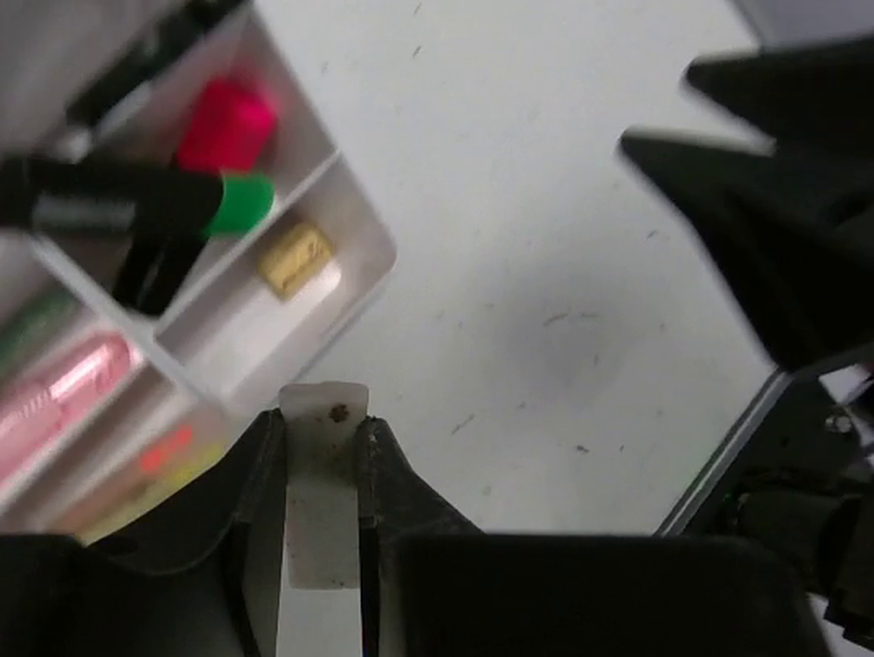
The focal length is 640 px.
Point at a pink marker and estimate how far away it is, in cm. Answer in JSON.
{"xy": [44, 405], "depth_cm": 26.7}
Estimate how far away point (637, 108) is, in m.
0.37
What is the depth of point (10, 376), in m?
0.26
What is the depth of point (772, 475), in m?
0.39
